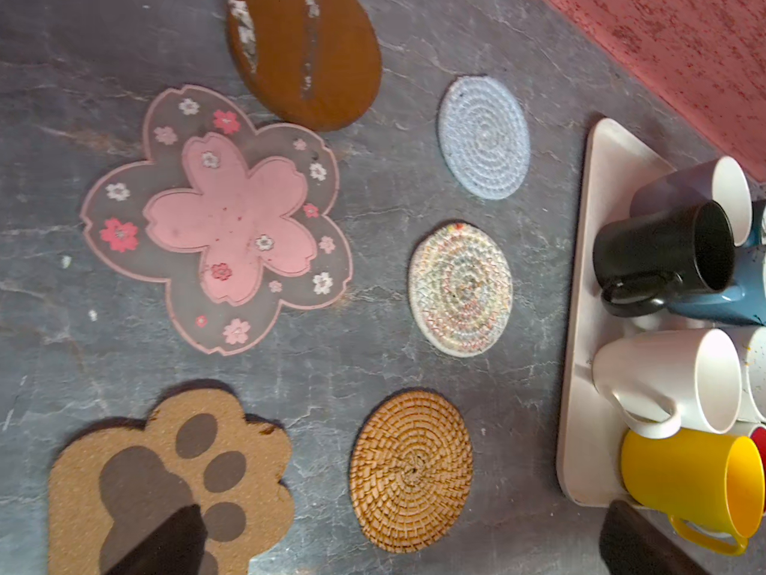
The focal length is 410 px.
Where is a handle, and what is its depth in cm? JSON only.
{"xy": [725, 551], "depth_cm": 38.8}
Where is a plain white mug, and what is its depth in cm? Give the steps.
Location: (669, 376)
Edges: (663, 331), (671, 435)
Size in the image = sqrt((671 - 663)**2 + (435 - 331)**2) = 104 px
Real size ~ 8.9 cm
Distance from the camera = focal length * real size / size in the image = 410 * 8.9 / 104 = 35.1 cm
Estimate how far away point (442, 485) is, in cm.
31.4
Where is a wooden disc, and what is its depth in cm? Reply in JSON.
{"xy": [301, 33], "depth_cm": 28.1}
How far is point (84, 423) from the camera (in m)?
0.214
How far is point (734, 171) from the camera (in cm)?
42.7
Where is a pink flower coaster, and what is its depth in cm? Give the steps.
Location: (209, 218)
Edges: (166, 283), (310, 130)
Size in the image = sqrt((310 - 166)**2 + (283 - 130)**2) = 210 px
Real size ~ 13.4 cm
Distance from the camera = focal length * real size / size in the image = 410 * 13.4 / 210 = 26.2 cm
